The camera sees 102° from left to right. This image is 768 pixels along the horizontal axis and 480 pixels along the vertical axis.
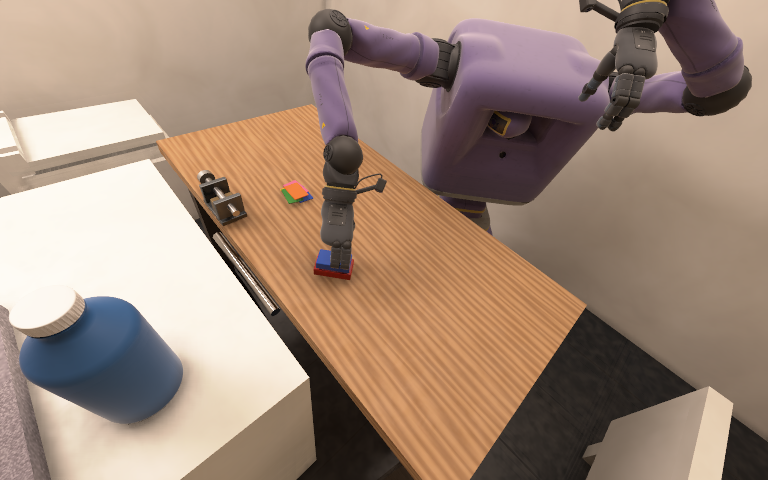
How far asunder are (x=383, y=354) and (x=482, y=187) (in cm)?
67.3

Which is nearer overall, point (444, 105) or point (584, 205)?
point (444, 105)

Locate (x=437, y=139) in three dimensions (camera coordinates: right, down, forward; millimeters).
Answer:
(157, -295, 913)

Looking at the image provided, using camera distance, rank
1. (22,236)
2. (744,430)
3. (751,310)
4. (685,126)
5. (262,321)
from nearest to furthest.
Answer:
1. (262,321)
2. (22,236)
3. (685,126)
4. (751,310)
5. (744,430)

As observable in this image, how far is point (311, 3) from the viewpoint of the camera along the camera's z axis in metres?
2.089

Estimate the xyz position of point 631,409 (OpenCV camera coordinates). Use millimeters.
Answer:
(1105, 757, 1391)

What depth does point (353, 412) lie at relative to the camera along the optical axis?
1221 mm

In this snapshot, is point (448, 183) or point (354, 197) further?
point (448, 183)

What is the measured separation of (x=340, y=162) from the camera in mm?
555

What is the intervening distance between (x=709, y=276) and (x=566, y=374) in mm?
702

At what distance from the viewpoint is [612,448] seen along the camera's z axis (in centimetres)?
104.9

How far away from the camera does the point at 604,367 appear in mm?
1510

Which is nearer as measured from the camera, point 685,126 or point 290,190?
point 290,190

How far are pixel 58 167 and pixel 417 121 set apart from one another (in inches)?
69.64

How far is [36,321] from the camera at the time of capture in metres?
0.272

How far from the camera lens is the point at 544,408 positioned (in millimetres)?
1338

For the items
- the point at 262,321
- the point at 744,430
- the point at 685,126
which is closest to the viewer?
the point at 262,321

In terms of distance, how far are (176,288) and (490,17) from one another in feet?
5.477

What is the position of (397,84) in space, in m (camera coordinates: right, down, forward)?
(0.087, -1.003, 2.009)

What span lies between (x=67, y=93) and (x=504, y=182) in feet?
6.934

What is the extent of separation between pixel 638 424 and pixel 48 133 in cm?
247.6

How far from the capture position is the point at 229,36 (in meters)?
1.881

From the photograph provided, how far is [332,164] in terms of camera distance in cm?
56.2
